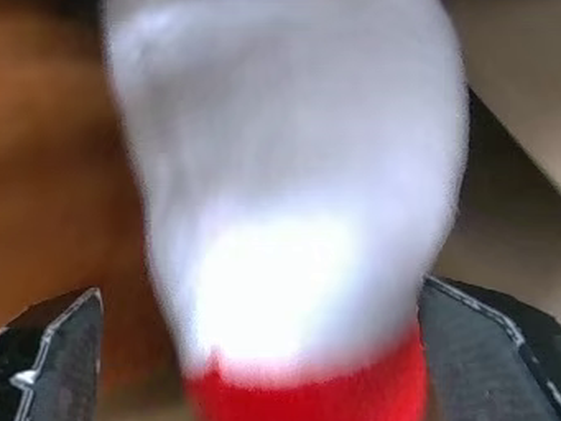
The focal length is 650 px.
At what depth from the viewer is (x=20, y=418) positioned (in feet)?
0.208

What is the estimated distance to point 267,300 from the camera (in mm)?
94

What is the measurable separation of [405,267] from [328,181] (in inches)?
0.68

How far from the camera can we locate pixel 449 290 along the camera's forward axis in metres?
0.091

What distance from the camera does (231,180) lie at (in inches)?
3.81

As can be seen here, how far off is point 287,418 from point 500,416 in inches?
1.21

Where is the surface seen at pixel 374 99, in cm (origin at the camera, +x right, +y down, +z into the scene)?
(1.4, -1.7, 10.1)

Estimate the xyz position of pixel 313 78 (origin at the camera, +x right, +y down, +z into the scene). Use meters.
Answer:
(0.005, -0.020, 0.100)

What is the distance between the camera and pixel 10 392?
6.7 centimetres

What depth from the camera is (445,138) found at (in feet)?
0.343

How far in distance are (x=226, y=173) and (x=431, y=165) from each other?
3.1cm

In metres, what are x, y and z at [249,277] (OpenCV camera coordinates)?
(-0.005, 0.010, 0.094)

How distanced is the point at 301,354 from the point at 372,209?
2.3cm

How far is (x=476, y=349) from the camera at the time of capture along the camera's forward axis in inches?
3.43

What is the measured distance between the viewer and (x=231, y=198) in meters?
0.096

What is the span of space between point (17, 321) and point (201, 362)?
2.8cm

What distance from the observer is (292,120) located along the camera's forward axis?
9.7cm
